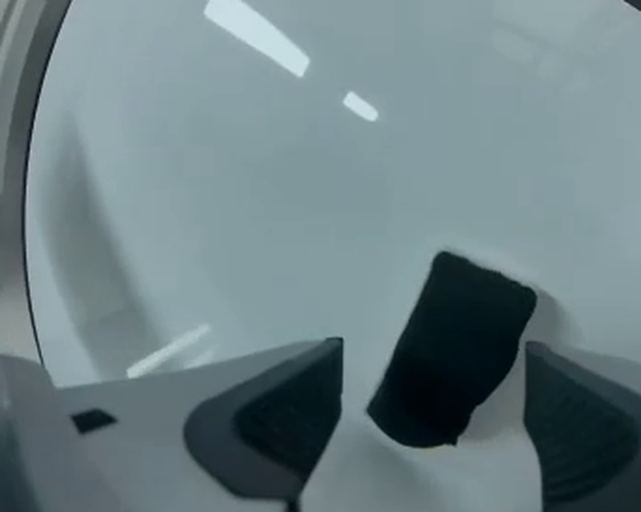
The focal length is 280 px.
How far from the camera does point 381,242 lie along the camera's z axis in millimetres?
166

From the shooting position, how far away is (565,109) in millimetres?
99

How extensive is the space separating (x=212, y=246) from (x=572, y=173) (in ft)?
0.83

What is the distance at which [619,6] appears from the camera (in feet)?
0.20

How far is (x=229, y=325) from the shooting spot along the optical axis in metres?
0.24

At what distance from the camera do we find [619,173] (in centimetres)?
8.9

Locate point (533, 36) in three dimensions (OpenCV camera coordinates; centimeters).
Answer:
(11.0, -12.4, 9.6)

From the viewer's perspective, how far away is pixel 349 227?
0.573 feet

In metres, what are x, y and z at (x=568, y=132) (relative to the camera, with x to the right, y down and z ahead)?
(0.128, -0.064, 0.100)

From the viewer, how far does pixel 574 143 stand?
0.10 meters

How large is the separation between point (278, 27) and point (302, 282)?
18.8 centimetres

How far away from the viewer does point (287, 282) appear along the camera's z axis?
203 millimetres

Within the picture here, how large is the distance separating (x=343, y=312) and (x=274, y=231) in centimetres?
7.1

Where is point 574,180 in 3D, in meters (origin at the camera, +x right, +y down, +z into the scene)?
(0.131, -0.037, 0.104)

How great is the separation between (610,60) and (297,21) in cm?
21.6

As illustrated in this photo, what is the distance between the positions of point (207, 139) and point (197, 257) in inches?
3.74

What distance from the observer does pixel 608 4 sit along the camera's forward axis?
64 mm
